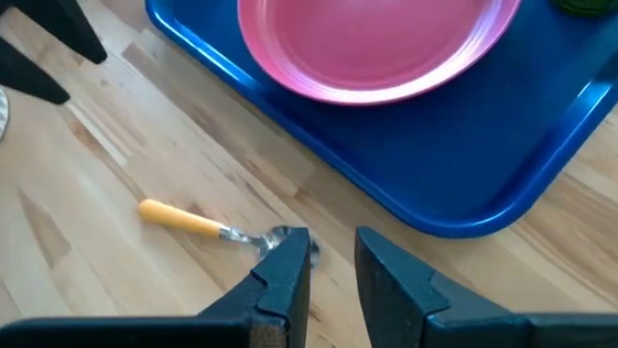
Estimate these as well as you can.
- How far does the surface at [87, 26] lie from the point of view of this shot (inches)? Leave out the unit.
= 7.7
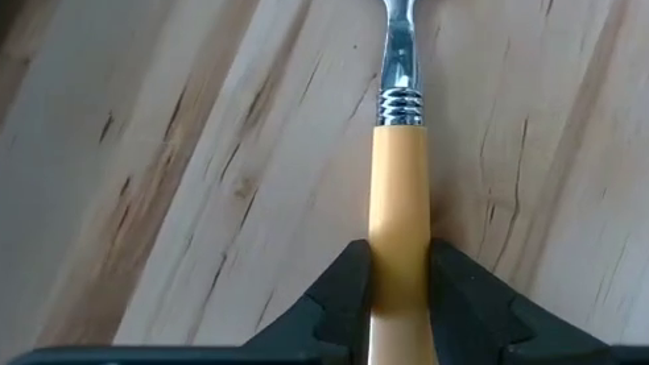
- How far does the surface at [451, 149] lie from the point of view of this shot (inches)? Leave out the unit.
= 4.2
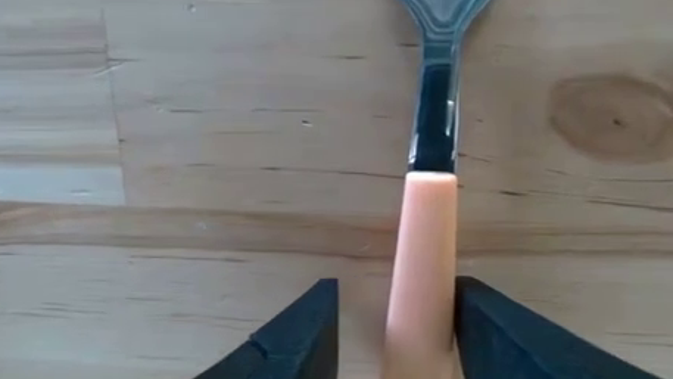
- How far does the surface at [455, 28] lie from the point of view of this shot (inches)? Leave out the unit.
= 3.6
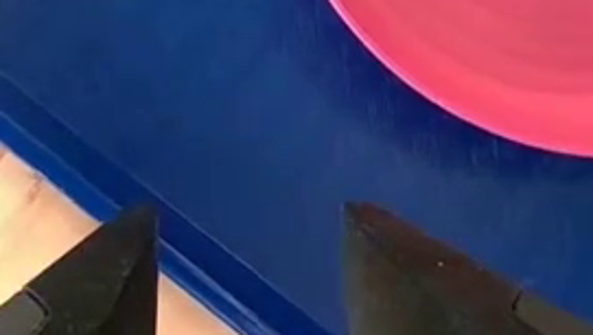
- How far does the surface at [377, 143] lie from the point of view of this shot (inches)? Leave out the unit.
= 12.0
